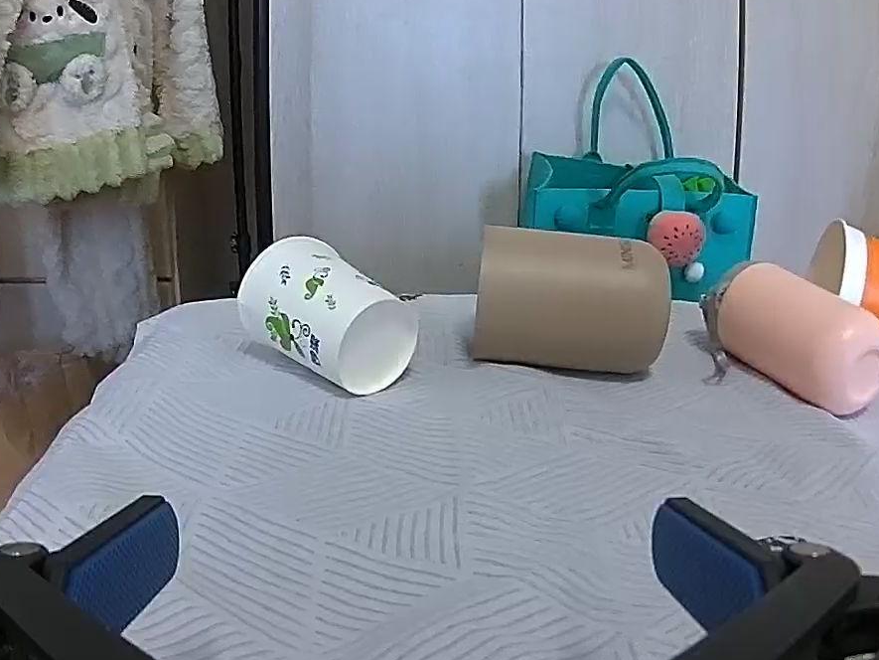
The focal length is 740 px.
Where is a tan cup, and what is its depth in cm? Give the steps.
Position in the image: (577, 302)
Opposite edges: (478, 291), (670, 311)
Span in pixels = sqrt((670 - 478)**2 + (311 - 291)**2) = 193 px
True span ~ 10.2 cm
Depth = focal length * true span / span in pixels = 740 * 10.2 / 193 = 39.1 cm
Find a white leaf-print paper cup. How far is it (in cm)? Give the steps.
Position in the image: (307, 302)
Opposite edges: (249, 269), (411, 359)
Span in pixels = sqrt((411 - 249)**2 + (359 - 269)**2) = 185 px
True span ~ 9.9 cm
Depth = focal length * true span / span in pixels = 740 * 9.9 / 185 = 39.6 cm
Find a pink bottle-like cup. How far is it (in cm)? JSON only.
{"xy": [782, 324], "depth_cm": 36.5}
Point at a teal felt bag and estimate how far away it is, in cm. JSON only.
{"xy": [572, 194], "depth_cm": 83.3}
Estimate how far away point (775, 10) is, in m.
0.959
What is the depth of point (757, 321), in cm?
38.2
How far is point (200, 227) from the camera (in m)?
1.210
